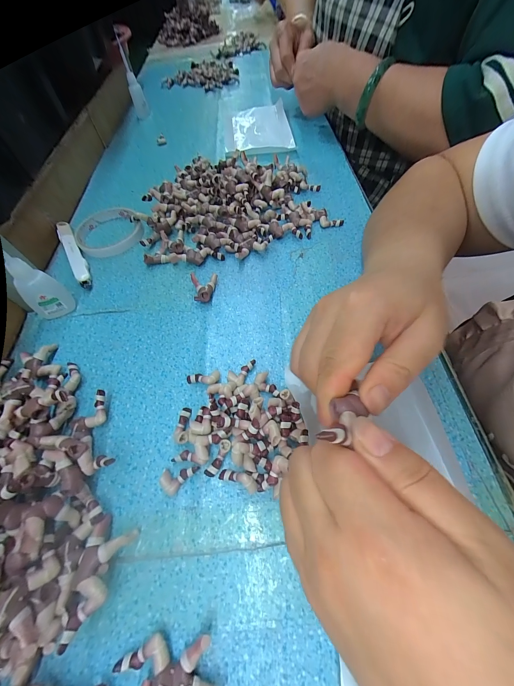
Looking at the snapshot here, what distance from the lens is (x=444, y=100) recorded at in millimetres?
280

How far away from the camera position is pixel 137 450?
200 millimetres

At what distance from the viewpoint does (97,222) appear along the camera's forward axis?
0.35 m

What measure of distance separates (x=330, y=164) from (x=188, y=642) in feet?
1.75

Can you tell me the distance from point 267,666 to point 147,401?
18.1 cm

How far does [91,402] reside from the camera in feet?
0.73

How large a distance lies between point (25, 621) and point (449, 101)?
21.64 inches

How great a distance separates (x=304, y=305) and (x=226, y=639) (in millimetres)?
248

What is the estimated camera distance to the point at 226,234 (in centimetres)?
30.2

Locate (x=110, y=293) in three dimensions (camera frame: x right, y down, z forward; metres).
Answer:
(-0.166, -0.056, 0.285)

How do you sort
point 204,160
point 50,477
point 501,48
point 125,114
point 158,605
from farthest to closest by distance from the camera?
point 125,114 > point 204,160 > point 501,48 > point 50,477 > point 158,605

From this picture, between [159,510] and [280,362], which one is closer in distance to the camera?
[159,510]

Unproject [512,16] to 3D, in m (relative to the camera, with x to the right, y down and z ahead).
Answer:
(0.245, -0.314, 0.243)

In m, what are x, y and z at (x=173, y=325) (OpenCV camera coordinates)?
(-0.085, -0.017, 0.258)

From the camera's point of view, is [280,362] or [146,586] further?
[280,362]

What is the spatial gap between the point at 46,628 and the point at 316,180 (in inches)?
19.47

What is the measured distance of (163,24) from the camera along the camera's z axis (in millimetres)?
893

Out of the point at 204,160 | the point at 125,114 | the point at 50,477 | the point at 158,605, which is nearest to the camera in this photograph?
the point at 158,605

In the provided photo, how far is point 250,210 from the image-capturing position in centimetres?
31.1

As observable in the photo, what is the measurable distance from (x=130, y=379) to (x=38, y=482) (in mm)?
91

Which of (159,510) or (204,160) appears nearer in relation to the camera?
(159,510)

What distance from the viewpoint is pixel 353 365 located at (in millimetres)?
128

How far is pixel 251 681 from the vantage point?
0.14 meters
